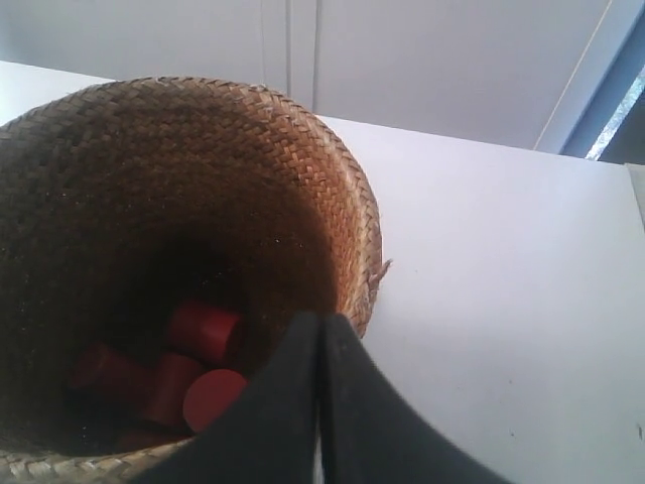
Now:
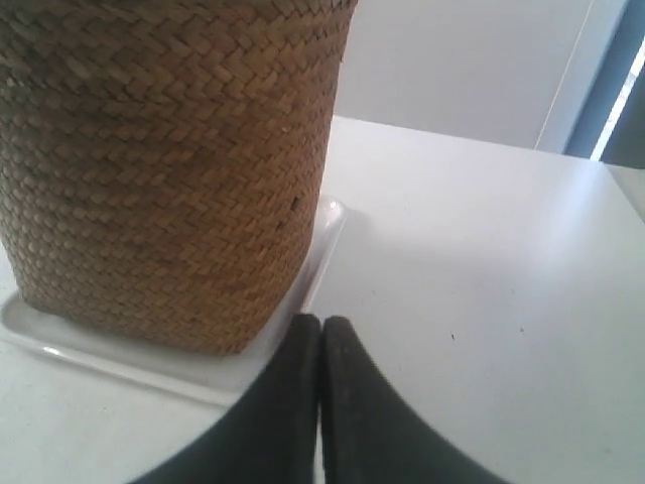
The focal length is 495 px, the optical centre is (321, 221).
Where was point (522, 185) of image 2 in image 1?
[535, 220]
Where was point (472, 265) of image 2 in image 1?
[476, 352]
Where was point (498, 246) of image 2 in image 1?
[503, 321]
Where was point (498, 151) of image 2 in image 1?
[515, 165]
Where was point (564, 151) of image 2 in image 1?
[594, 101]
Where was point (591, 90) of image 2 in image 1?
[628, 39]
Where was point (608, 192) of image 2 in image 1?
[622, 220]
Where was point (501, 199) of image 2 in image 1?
[511, 246]
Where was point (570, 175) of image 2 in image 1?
[587, 197]
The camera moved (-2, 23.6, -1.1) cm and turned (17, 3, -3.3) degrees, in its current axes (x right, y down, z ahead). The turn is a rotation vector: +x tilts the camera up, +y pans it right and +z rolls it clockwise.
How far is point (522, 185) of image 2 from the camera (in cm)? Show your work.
Match in image 1: (535, 220)
Lens distortion: small
Without the rotation = (535, 220) rotated by (-17, -3, 3.3) degrees = (510, 382)
Shift in y = 382 - 185 = 197 px
Pixels from centre = 382 - 221 = 161 px
Depth = (focal length * move down - pixels from centre * move ahead) / shift = (495 * 23.6 - 161 * (-1.1)) / 197 = (11682 - (-177.1)) / 197 = 11859.1 / 197 = 60.2 cm
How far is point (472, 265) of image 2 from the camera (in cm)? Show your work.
Match in image 1: (476, 352)
Lens distortion: small
Without the rotation = (476, 352) rotated by (-17, -3, 3.3) degrees = (454, 534)
Shift in y = 534 - 265 = 269 px
Pixels from centre = 534 - 221 = 313 px
Depth = (focal length * move down - pixels from centre * move ahead) / shift = (495 * 23.6 - 313 * (-1.1)) / 269 = (11682 - (-344.3)) / 269 = 12026.3 / 269 = 44.7 cm
